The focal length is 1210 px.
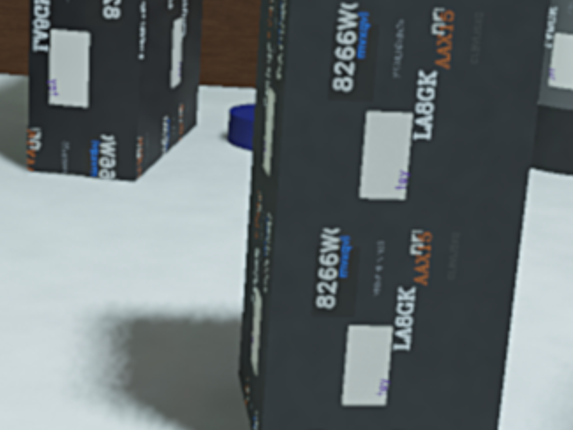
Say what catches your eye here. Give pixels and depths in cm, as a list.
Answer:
- box (395, 108): 31.7 cm

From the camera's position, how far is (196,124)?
77.5cm

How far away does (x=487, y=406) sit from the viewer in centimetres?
34.5

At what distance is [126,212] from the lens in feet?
1.90

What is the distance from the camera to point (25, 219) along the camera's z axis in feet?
1.83

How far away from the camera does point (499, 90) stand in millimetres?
319

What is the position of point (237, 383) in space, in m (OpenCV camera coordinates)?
(-0.016, 0.055, 0.397)

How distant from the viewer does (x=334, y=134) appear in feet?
1.04

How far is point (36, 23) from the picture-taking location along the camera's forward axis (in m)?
0.62

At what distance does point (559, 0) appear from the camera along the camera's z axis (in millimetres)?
693
